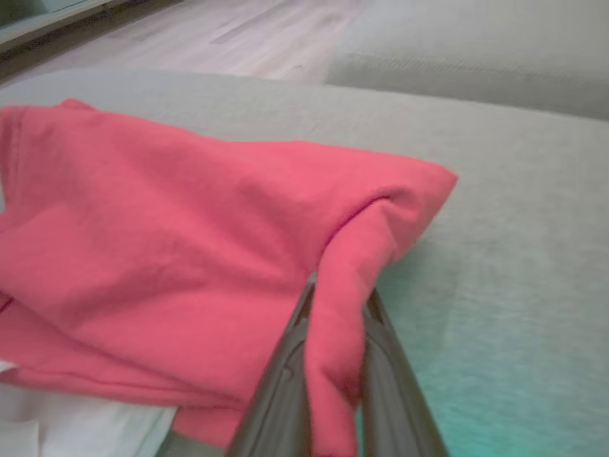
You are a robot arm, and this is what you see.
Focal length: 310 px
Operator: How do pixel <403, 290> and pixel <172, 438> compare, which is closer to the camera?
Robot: pixel <172, 438>
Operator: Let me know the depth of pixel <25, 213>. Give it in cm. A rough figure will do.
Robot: 16 cm
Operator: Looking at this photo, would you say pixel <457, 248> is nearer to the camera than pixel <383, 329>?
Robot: no
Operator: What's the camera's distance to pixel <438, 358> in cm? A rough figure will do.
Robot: 10 cm
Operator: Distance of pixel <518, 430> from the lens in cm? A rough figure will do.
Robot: 9 cm
